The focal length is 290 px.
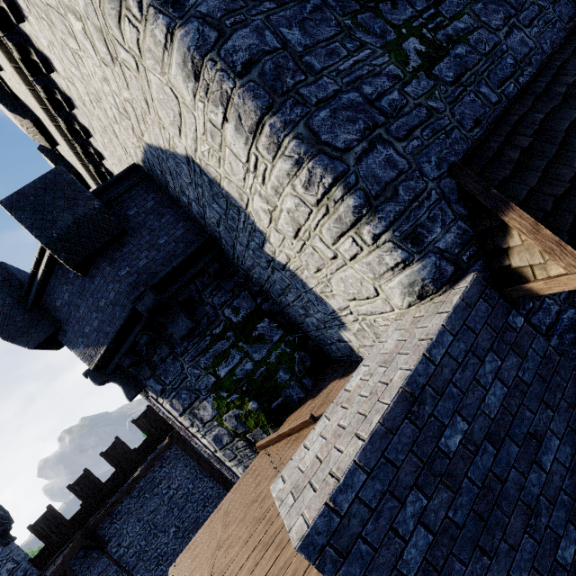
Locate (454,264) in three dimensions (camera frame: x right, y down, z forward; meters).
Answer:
(1.85, -0.27, 3.21)

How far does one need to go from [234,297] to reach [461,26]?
6.42 m

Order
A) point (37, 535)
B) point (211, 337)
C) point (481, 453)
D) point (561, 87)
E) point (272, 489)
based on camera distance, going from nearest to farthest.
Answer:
point (481, 453) → point (272, 489) → point (561, 87) → point (211, 337) → point (37, 535)

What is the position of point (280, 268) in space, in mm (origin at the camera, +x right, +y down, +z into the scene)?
(-148, -373, 5559)

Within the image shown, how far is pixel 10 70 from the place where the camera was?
7.27 meters

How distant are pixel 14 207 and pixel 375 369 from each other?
23.9 ft

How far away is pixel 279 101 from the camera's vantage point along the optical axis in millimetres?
3135

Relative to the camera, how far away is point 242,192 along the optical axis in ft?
14.2

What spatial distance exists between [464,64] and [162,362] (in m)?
8.43

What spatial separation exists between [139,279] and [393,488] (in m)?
6.17

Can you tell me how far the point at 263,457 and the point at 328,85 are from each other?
6.85 meters

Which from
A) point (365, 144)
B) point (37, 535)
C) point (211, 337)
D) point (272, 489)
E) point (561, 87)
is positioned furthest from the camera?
point (37, 535)

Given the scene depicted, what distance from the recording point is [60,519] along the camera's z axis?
1399cm

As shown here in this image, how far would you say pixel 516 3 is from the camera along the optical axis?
455cm

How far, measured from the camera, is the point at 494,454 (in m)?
2.65

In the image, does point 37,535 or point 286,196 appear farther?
point 37,535

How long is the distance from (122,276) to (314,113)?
5392 millimetres

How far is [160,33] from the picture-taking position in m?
3.21

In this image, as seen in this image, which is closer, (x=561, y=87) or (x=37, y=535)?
(x=561, y=87)

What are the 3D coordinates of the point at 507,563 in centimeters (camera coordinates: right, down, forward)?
(187, 236, 246)

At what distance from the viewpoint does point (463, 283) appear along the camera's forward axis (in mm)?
3066

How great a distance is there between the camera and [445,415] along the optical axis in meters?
2.61

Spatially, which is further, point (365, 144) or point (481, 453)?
point (365, 144)
